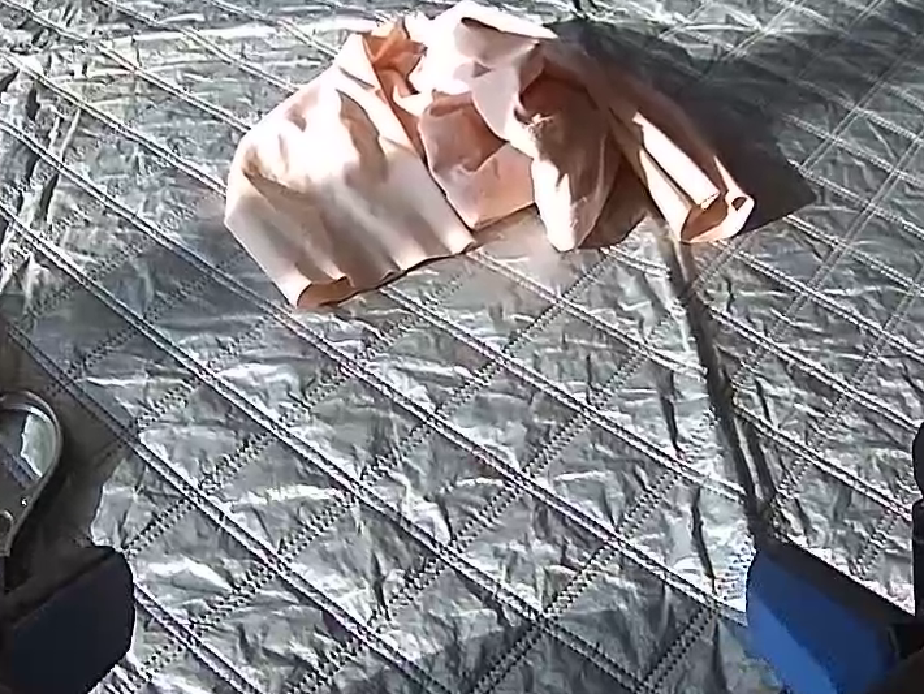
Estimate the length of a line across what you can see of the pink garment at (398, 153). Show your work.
Real size ≈ 20.7 cm
Opposite edges: (227, 182), (673, 107)
Apparent size = √((673 − 227)² + (182 − 107)²) = 452 px
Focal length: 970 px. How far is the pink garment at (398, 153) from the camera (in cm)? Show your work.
Depth = focal length × real size / apparent size = 970 × 20.7 / 452 = 44.4 cm
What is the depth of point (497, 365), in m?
0.369
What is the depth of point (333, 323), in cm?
38.1
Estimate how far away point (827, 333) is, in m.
0.382
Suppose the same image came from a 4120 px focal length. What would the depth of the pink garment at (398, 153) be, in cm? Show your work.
Depth = focal length × real size / apparent size = 4120 × 20.7 / 452 = 188.7 cm
